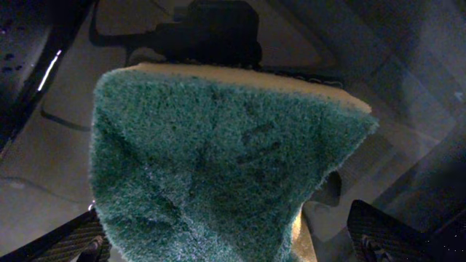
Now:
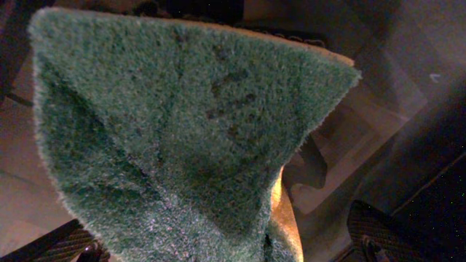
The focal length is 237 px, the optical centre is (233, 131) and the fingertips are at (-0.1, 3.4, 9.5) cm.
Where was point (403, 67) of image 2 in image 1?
[424, 84]
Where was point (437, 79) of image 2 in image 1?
[462, 98]
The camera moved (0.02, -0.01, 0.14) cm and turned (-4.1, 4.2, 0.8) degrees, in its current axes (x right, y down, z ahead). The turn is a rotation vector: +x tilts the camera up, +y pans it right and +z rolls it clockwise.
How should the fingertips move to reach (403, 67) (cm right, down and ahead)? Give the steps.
In image 1: (424, 84)
Lens distortion: small
Corrected for the turn = (424, 84) rotated by (4.1, -4.2, -0.8) degrees = (399, 67)
Parallax in x = 399 − 403 = -4 px, too small to triangulate
Depth ≈ 8.8 cm
Right of the camera = (x − centre x) × depth / focal length = (403 − 233) × 8.8 / 237 = 6.3 cm
Down from the camera = (y − centre y) × depth / focal length = (67 − 131) × 8.8 / 237 = -2.4 cm
From the fingertips = (right, down, depth) − fingertips = (6.3, -2.4, 8.8) − (-0.1, 3.4, 9.5) = (6.4, -5.8, -0.7) cm
Between the fingers? no
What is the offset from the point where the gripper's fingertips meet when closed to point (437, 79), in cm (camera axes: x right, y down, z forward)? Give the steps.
In image 1: (462, 98)
Lens distortion: small
Corrected for the turn = (462, 98) rotated by (4.1, -4.2, -0.8) degrees = (433, 80)
Parallax in x = 433 − 437 = -4 px, too small to triangulate
Depth ≈ 9.2 cm
Right of the camera = (x − centre x) × depth / focal length = (437 − 233) × 9.2 / 237 = 7.9 cm
Down from the camera = (y − centre y) × depth / focal length = (79 − 131) × 9.2 / 237 = -2.0 cm
From the fingertips = (right, down, depth) − fingertips = (7.9, -2.0, 9.2) − (-0.1, 3.4, 9.5) = (8.0, -5.4, -0.3) cm
Between the fingers? no
